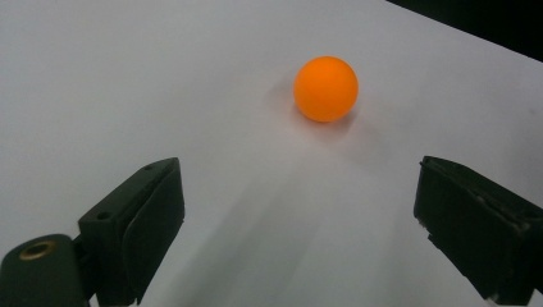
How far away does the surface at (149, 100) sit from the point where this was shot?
178 mm

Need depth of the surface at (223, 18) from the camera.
241 mm

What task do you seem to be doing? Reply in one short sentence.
I seem to be reaching to pick up an orange ball.

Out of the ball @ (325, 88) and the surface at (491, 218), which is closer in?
The surface at (491, 218)

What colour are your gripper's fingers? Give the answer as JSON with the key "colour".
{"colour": "black"}

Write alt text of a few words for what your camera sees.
Orange ball between open gripper fingers

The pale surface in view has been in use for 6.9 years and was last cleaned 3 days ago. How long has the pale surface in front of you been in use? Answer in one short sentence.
The pale surface has been in use for 6.9 years.

